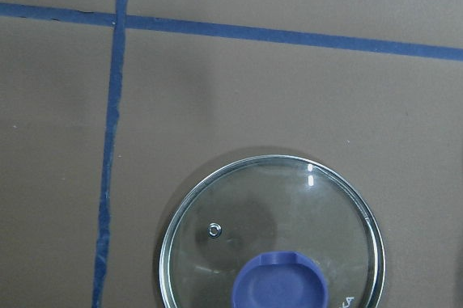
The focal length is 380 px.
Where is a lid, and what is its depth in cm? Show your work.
Position in the image: (263, 204)
Opposite edges: (167, 231), (378, 231)
Size in the image = 378 − 167 = 211 px
True size ≈ 16.6 cm
Distance from the camera = focal length × true size / size in the image = 380 × 16.6 / 211 = 29.9 cm
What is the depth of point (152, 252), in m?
0.290
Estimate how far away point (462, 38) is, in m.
0.305
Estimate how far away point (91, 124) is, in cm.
28.6
